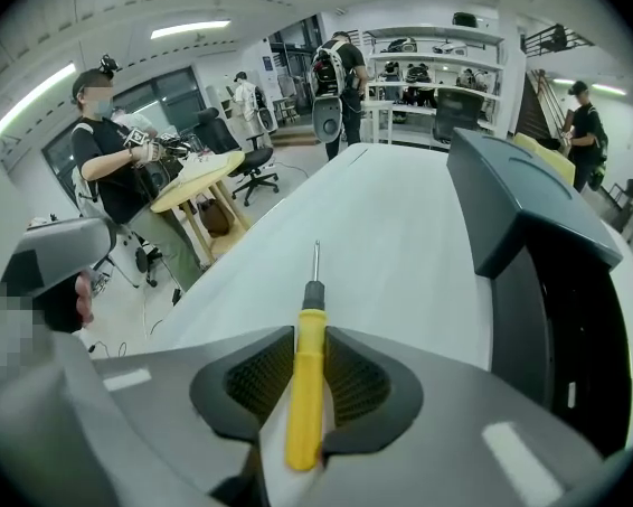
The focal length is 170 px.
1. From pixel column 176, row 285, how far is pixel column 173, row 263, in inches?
24.1 in.
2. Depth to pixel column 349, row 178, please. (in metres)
0.251 m.
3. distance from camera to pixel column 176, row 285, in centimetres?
129.6 cm.
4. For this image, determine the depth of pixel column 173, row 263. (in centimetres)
89.6 cm.
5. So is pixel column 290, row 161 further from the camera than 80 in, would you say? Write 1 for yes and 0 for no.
1
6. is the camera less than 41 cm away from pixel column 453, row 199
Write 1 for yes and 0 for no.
1
